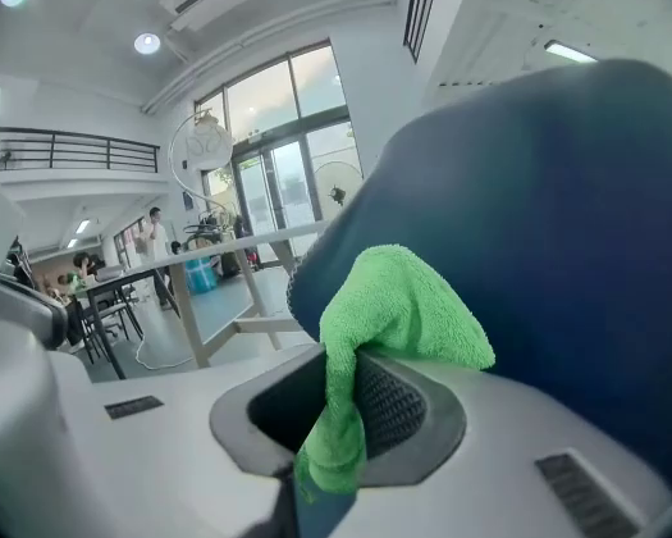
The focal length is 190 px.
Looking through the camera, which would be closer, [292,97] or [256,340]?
[256,340]

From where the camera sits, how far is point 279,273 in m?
3.506

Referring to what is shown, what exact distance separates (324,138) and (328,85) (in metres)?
1.101

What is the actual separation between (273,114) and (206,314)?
3.747 m

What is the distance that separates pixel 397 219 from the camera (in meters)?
0.167

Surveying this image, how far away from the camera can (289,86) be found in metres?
2.812

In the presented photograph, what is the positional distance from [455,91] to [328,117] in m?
2.267

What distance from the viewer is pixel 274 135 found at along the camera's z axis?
3.147 meters

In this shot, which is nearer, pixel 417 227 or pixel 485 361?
pixel 485 361

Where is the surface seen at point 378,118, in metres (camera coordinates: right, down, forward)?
(0.685, -2.435, 2.570)

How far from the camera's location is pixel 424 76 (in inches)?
70.32

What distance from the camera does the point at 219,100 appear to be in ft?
10.226

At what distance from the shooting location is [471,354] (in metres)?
0.074

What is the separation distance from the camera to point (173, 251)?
11.497 feet

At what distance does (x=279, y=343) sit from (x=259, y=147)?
3837mm

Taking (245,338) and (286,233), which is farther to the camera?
(245,338)

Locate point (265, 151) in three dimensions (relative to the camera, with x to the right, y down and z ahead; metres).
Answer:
(-1.419, -2.298, 3.318)
